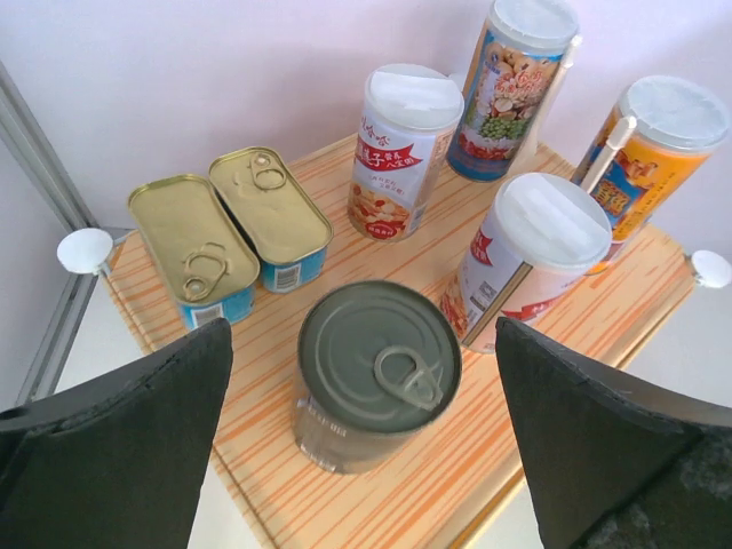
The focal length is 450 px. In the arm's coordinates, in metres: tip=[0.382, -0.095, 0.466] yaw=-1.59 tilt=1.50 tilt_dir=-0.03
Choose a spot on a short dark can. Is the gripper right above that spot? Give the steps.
Short dark can: pixel (380, 360)
Going straight down, the gripper lands at: (349, 386)
Error right in the image ≈ 0.013 m
Error up in the image ≈ 0.011 m
Image right, in the arm's axes = (cos(yaw), sin(yaw)) = (cos(-1.59), sin(-1.59)) = (-0.019, -1.000)
Image up, in the arm's axes = (-sin(yaw), cos(yaw)) = (1.000, -0.019)
Move = error right × image right + error up × image up = 0.013 × (-0.019, -1.000) + 0.011 × (1.000, -0.019) = (0.011, -0.013) m
New position = tip + move = (0.382, -0.095) + (0.011, -0.013) = (0.393, -0.108) m
Distance to move = √(0.011² + (-0.013)²) = 0.017 m
Lined up (within 0.02 m)? 0.017 < 0.02, so yes
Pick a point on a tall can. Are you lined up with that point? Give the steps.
Tall can: pixel (413, 103)
Going straight down, the gripper lands at: (349, 386)
Error right in the image ≈ 0.035 m
Error up in the image ≈ 0.179 m
Image right, in the arm's axes = (cos(yaw), sin(yaw)) = (cos(-1.59), sin(-1.59)) = (-0.019, -1.000)
Image up, in the arm's axes = (-sin(yaw), cos(yaw)) = (1.000, -0.019)
Move = error right × image right + error up × image up = 0.035 × (-0.019, -1.000) + 0.179 × (1.000, -0.019) = (0.178, -0.038) m
New position = tip + move = (0.382, -0.095) + (0.178, -0.038) = (0.560, -0.133) m
Distance to move = √(0.178² + (-0.038)²) = 0.182 m
Lined up (within 0.02 m)? 0.182 ≥ 0.02, so no
